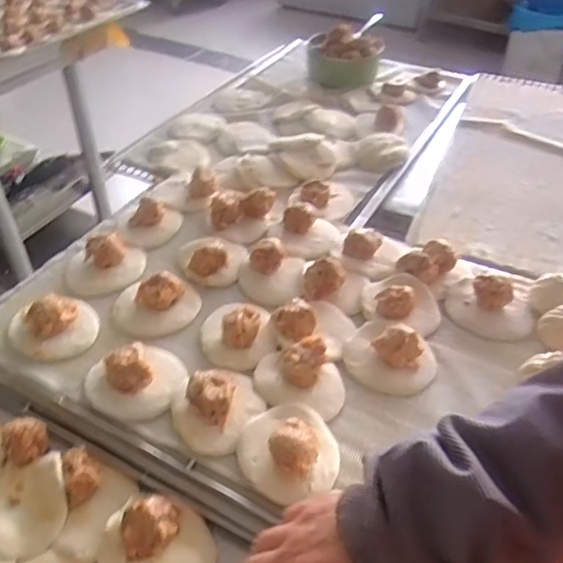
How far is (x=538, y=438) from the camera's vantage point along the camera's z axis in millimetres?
325

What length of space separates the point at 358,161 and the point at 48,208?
1.263 metres

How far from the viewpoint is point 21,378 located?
0.583 metres

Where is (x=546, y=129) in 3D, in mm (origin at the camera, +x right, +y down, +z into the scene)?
(451, -259, 999)

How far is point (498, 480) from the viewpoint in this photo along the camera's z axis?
1.045 ft

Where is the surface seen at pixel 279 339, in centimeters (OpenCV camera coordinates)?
(-0.2, 6.0, 60.9)

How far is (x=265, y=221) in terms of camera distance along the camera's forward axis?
0.785 metres

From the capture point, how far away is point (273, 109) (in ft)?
3.553

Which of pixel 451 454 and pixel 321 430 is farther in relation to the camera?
pixel 321 430

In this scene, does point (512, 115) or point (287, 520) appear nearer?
point (287, 520)

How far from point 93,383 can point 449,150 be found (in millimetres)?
660

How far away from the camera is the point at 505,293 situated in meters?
0.643

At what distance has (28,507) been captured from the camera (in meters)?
0.496

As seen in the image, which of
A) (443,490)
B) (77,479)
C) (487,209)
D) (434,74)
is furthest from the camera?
(434,74)

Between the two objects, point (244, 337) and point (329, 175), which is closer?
point (244, 337)

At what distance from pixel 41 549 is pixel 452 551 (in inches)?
13.15

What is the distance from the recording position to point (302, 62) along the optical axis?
1225 millimetres

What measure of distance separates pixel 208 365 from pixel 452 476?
0.324 m

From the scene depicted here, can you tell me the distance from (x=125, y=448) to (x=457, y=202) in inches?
22.39

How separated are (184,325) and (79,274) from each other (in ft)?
0.491

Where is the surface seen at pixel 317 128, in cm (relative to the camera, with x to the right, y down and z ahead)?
(6.3, -26.7, 102.6)

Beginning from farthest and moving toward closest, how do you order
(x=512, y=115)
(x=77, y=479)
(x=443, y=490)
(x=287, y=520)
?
1. (x=512, y=115)
2. (x=77, y=479)
3. (x=287, y=520)
4. (x=443, y=490)

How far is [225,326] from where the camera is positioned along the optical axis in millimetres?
603
